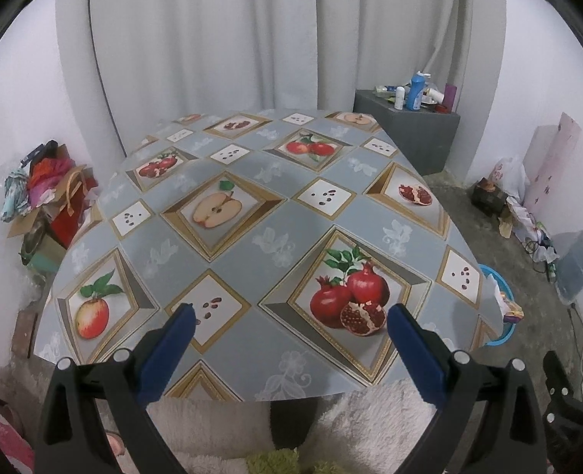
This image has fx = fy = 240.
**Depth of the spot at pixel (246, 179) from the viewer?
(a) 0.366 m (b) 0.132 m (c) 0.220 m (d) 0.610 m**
a

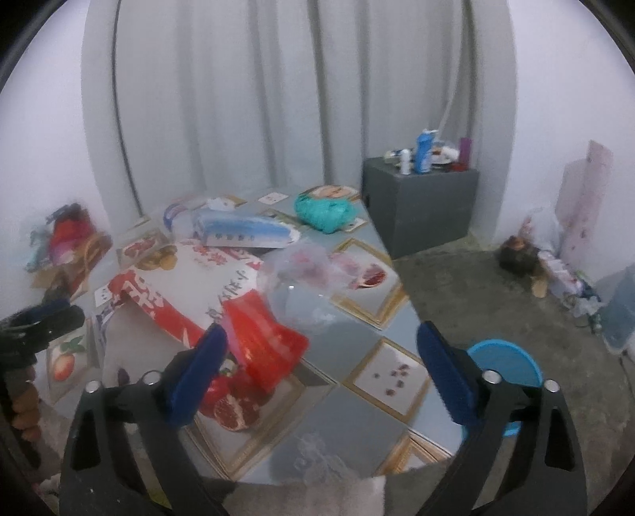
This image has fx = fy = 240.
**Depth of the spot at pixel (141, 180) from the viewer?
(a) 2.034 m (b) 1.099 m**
b

